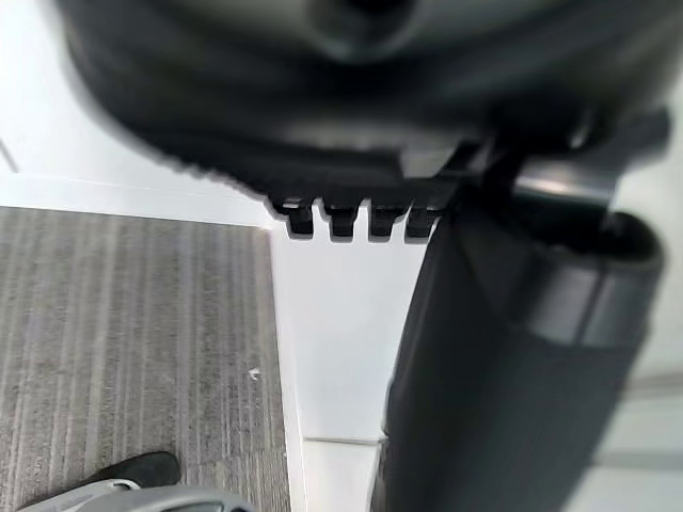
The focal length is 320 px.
> Can you see whether pixel 29,67 or pixel 538,62 is farther from the camera?
A) pixel 29,67 B) pixel 538,62
A
> From where the camera stands, is pixel 126,17 or pixel 148,428 closer?
A) pixel 148,428 B) pixel 126,17
B
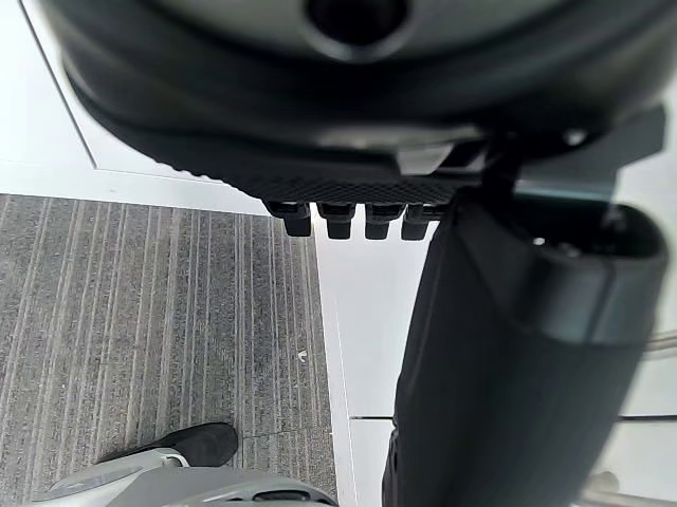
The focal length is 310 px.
> Can you see whether pixel 113,203 or pixel 108,167 is farther from the camera?
A) pixel 113,203 B) pixel 108,167
A
> From where the camera stands, is pixel 589,170 or pixel 305,318 closer?
A) pixel 589,170 B) pixel 305,318
A
